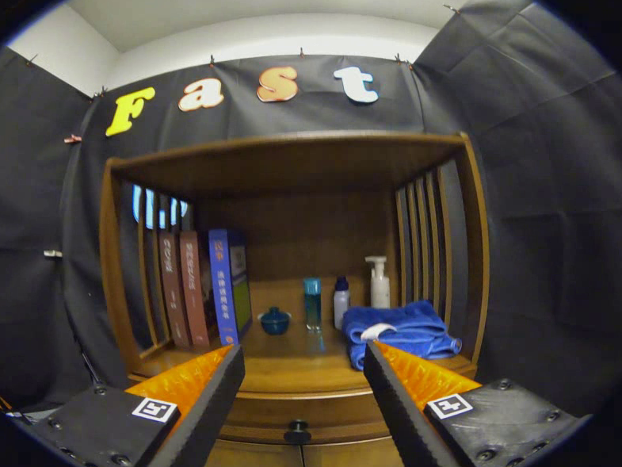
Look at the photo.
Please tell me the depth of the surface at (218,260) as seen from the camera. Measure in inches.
18.8
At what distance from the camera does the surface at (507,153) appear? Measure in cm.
68.7
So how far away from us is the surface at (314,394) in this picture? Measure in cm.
28.4
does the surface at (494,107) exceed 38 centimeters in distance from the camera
Yes.
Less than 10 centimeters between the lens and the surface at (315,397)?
No.
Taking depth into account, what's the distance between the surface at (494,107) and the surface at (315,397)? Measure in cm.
114.1
